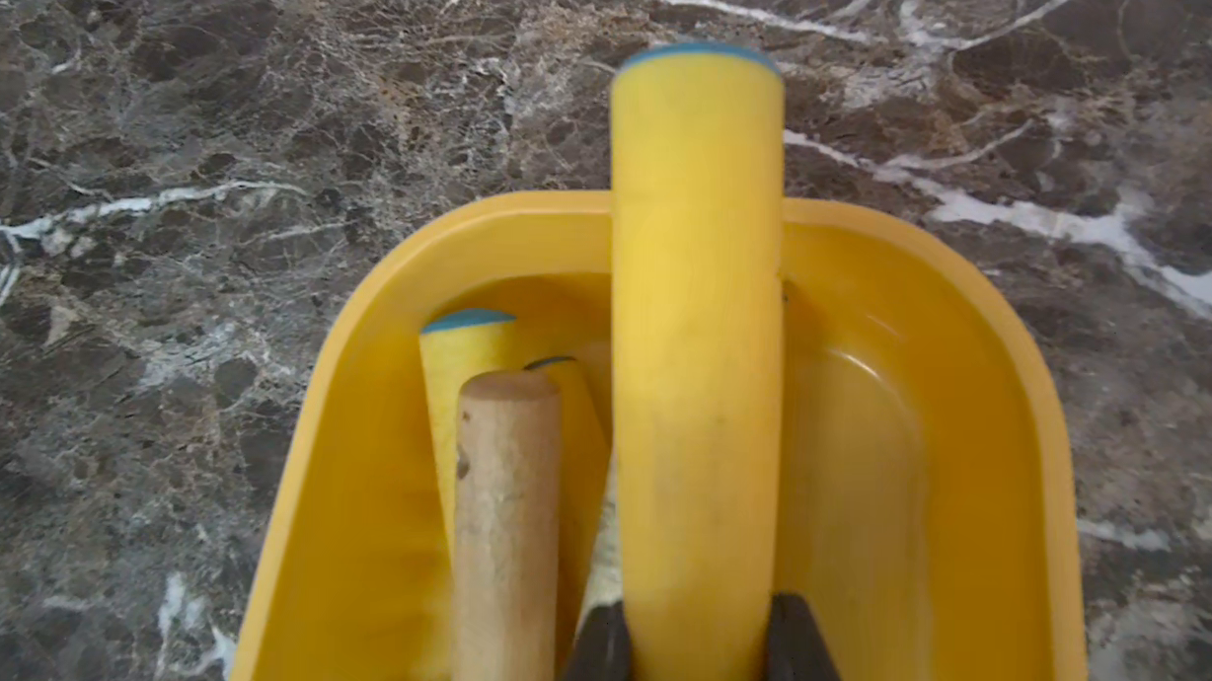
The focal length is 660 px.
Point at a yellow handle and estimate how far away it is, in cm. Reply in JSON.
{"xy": [696, 98], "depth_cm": 8.4}
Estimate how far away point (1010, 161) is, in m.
0.213
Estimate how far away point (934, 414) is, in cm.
17.6
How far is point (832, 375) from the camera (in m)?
0.194
